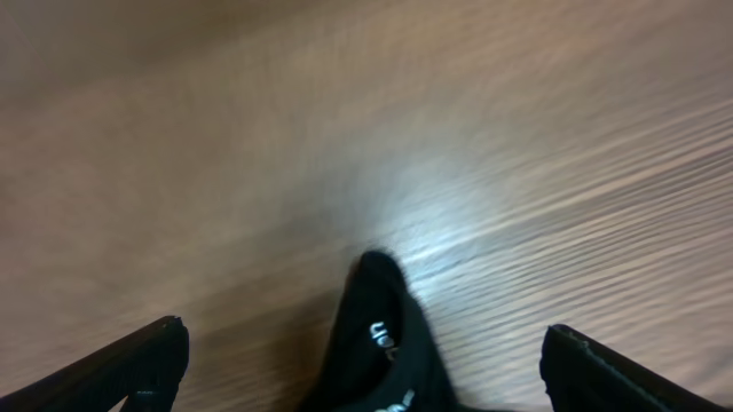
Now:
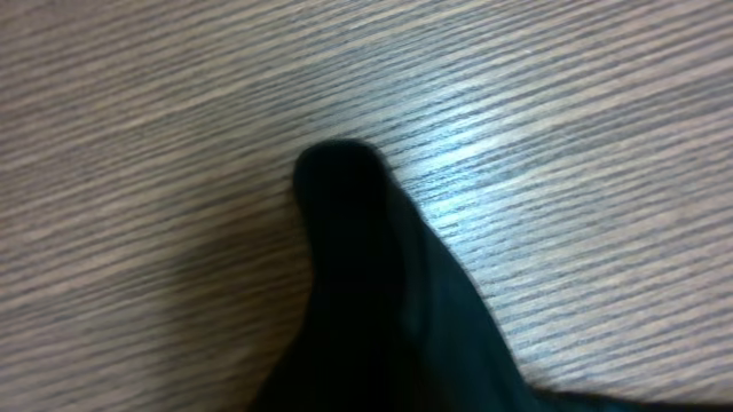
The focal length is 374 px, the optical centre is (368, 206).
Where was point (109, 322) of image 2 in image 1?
[203, 362]
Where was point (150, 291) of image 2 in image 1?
[230, 342]
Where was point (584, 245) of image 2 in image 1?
[494, 312]
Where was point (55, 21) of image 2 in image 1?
[186, 183]
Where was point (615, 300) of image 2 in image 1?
[515, 346]
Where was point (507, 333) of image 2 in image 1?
[450, 368]
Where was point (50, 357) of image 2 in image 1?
hidden
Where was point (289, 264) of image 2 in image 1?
[315, 325]
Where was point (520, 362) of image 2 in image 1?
[458, 387]
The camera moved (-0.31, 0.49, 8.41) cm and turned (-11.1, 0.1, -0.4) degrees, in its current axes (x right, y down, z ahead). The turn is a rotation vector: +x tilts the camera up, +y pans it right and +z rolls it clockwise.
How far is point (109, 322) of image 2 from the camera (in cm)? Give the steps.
In image 1: (203, 362)
Lens distortion: small
With the camera's turn undone = (203, 362) rotated by (11.1, -0.1, 0.4) degrees = (211, 281)
Shift in x = 211 - 109 = 102 px
Pixels from centre = 211 - 368 = -157 px
Depth = (focal length * move right - pixels from centre * move ahead) / shift = (374 * (-0.31) - (-157) * 8.41) / 102 = (-115.94 - (-1320.37)) / 102 = 1204.43 / 102 = 11.8 cm
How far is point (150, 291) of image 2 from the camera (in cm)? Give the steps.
In image 1: (230, 342)
Lens distortion: small
With the camera's turn undone = (230, 342) rotated by (11.1, -0.1, 0.4) degrees = (235, 264)
Shift in x = 235 - 150 = 85 px
Pixels from centre = 235 - 368 = -133 px
Depth = (focal length * move right - pixels from centre * move ahead) / shift = (374 * (-0.31) - (-133) * 8.41) / 85 = (-115.94 - (-1118.53)) / 85 = 1002.59 / 85 = 11.8 cm
